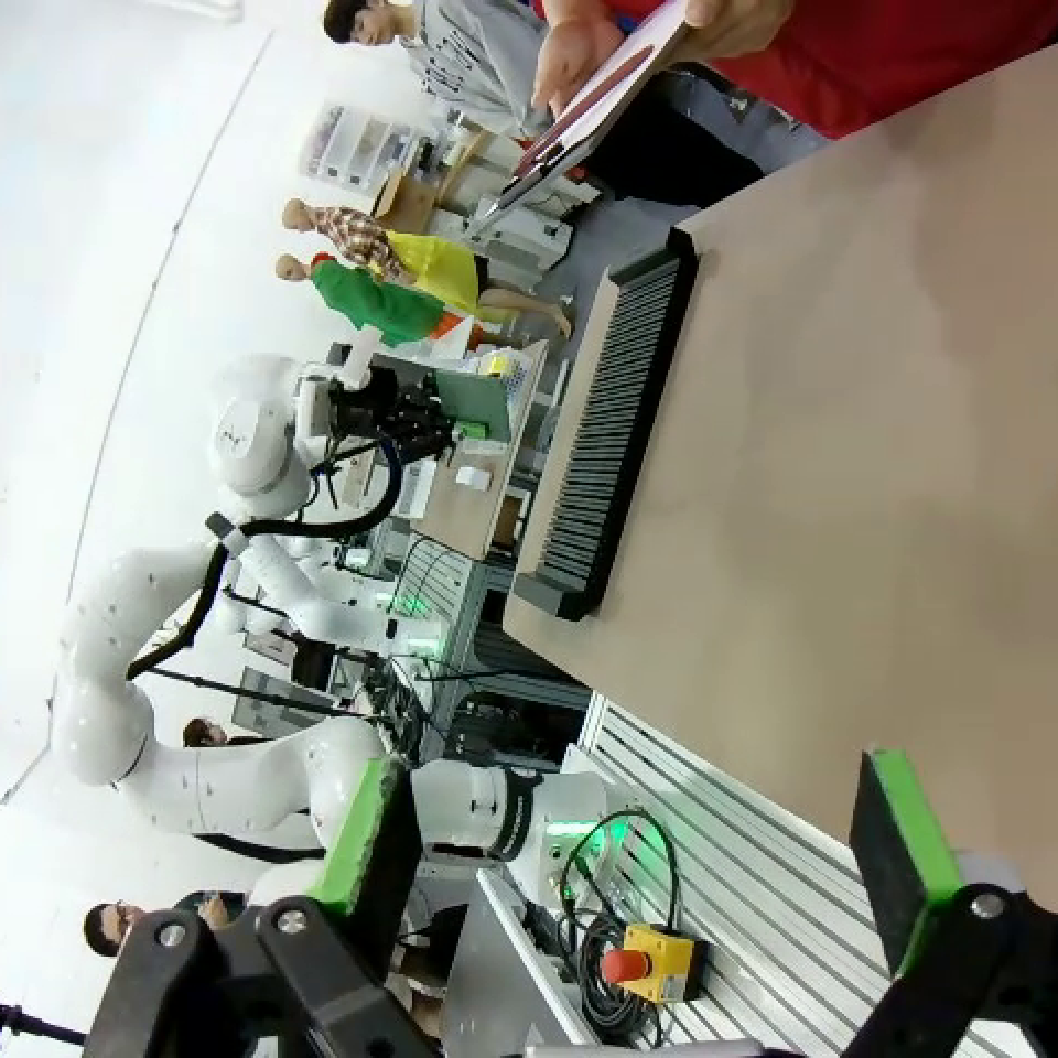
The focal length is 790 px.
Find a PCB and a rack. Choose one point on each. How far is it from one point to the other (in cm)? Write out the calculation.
PCB: pixel (481, 402), depth ≈ 98.5 cm
Rack: pixel (607, 419), depth ≈ 97.0 cm
Offset in the image plane ≈ 16.2 cm
Depth offset = 98.5 - 97.0 = 1.5 cm
Straight-line distance = √(offset in the image plane² + depth offset²) = √(16.2² + 1.5²) = 16.3 cm
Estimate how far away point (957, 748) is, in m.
0.422
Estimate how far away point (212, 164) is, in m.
4.415
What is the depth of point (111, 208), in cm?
412.9
